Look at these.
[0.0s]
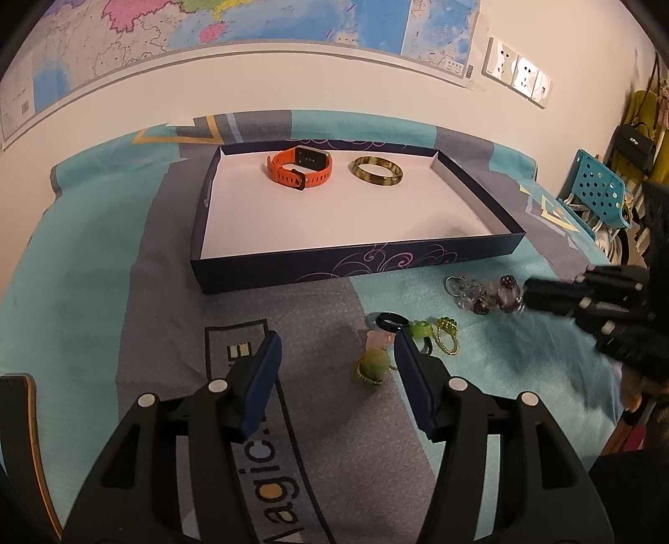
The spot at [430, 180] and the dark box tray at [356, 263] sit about 21.4 centimetres from each other.
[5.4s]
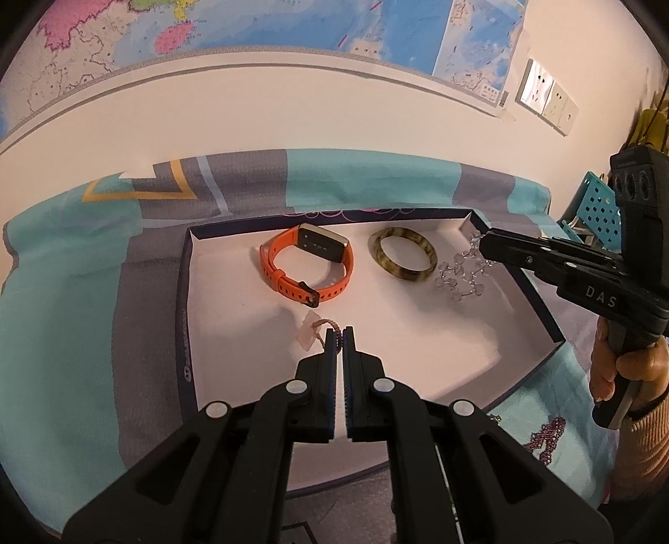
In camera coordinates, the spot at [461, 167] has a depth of 33.5 centimetres.
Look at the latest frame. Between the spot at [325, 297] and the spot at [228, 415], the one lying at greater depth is the spot at [325, 297].
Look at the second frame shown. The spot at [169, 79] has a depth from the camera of 14.9 centimetres.
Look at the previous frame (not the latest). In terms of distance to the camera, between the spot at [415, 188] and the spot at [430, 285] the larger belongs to the spot at [415, 188].
